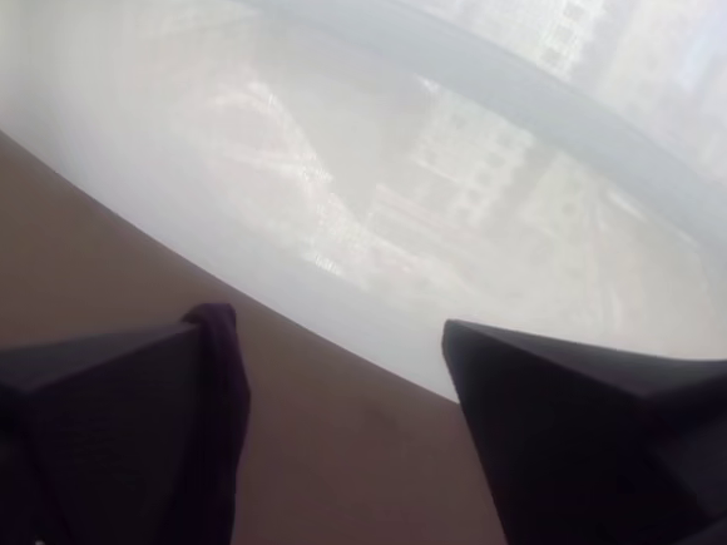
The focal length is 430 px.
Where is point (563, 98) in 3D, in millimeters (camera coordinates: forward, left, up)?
(382, -208, 172)

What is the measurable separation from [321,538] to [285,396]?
10.0 cm

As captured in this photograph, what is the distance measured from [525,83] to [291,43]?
263mm

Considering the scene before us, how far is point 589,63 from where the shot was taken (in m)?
0.352

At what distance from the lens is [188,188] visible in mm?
585

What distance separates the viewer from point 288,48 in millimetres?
437

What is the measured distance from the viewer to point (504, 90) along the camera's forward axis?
0.400 meters

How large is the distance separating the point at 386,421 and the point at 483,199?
28.5cm

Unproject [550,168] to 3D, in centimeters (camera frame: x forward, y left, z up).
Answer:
(42.7, -20.5, 10.7)

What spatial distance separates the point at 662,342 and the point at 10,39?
122.1cm

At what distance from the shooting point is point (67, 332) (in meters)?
0.243

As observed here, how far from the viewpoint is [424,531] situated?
244mm

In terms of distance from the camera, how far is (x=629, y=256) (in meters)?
0.440

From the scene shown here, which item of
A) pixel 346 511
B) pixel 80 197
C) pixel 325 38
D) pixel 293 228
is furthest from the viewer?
pixel 293 228

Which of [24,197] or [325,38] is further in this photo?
[325,38]

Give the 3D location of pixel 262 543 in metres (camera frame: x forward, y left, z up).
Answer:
(0.209, 0.054, -0.159)

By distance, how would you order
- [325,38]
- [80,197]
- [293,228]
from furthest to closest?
[293,228] > [325,38] > [80,197]

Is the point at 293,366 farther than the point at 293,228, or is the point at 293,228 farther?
the point at 293,228

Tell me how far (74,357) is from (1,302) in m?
0.272

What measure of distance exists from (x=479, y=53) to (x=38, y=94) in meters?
0.762

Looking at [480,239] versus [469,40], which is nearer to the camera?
[469,40]

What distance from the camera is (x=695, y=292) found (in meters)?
0.424

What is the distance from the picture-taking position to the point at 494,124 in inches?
16.67
